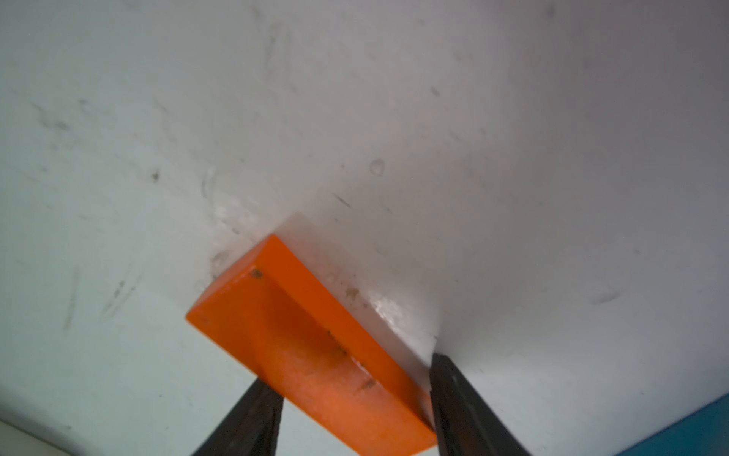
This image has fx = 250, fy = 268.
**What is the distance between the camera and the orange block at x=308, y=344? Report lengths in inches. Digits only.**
2.7

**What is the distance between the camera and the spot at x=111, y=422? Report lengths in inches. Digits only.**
4.2

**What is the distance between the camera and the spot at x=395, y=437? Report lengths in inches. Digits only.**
3.3

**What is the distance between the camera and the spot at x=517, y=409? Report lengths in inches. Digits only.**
4.0

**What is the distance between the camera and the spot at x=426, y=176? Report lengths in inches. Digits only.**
2.5

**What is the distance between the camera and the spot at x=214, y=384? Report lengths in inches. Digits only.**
3.8

